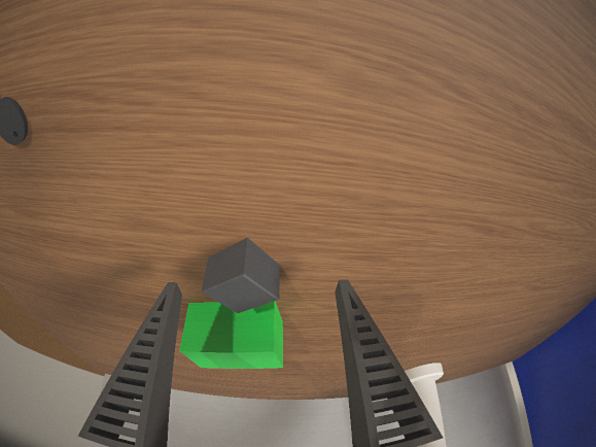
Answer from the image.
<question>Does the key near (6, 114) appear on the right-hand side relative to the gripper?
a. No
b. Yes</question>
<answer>a.</answer>
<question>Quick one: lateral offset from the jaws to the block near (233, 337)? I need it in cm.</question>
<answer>left 1.8 cm</answer>
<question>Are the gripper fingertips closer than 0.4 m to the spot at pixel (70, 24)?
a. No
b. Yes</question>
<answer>b.</answer>
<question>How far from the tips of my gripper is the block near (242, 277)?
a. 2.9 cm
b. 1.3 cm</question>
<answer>b.</answer>
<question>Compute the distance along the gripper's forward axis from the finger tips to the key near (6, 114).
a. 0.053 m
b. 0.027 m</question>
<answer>b.</answer>
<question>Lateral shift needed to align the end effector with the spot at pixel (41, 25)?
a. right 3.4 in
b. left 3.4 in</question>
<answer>b.</answer>
